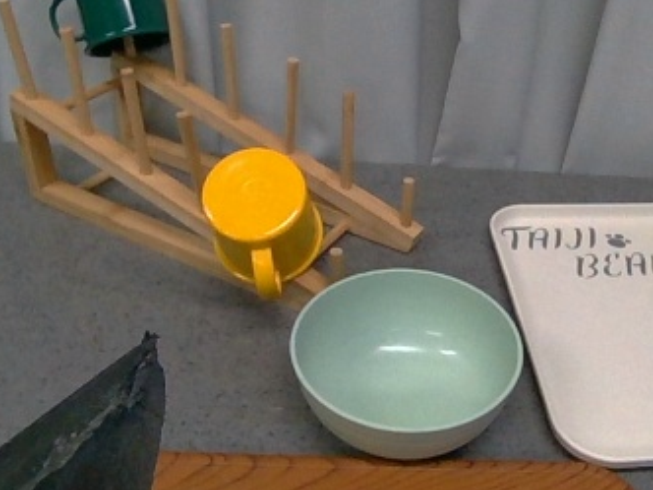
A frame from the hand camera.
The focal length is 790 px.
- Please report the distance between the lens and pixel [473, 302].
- 499 mm
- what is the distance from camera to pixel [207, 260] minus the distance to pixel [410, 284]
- 89 mm
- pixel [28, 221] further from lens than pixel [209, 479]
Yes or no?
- yes
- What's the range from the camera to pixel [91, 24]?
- 669 mm
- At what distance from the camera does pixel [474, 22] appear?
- 652 mm
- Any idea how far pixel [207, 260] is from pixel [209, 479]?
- 203 mm
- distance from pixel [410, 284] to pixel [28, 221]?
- 341 mm
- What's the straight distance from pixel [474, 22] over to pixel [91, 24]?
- 319 mm
